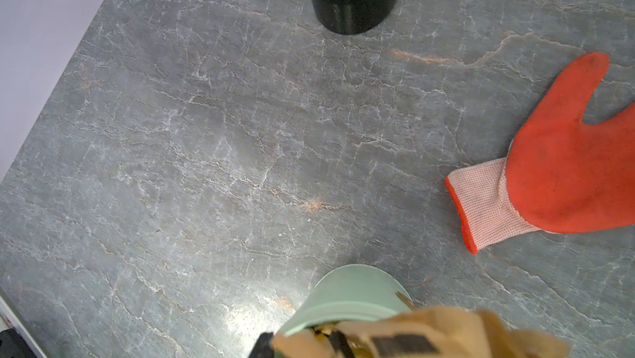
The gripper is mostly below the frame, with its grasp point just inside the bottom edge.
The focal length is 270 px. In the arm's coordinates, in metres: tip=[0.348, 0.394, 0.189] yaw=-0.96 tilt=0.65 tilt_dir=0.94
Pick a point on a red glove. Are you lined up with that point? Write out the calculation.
Red glove: pixel (580, 177)
Where the gripper would land, going straight down: (341, 281)
Offset right in the image ≈ 0.193 m
Offset up in the image ≈ 0.085 m
Image right, in the arm's axes = (cos(yaw), sin(yaw)) = (cos(-0.96), sin(-0.96)) = (0.574, -0.819)
Image up, in the arm's axes = (-sin(yaw), cos(yaw)) = (0.819, 0.574)
Move = offset right × image right + offset up × image up = 0.193 × (0.574, -0.819) + 0.085 × (0.819, 0.574) = (0.180, -0.109) m
Goal = tip + move = (0.348, 0.394) + (0.180, -0.109) = (0.528, 0.285) m
Distance to move = √(0.180² + (-0.109)²) = 0.210 m
Lined up (within 0.02 m)? 0.210 ≥ 0.02, so no
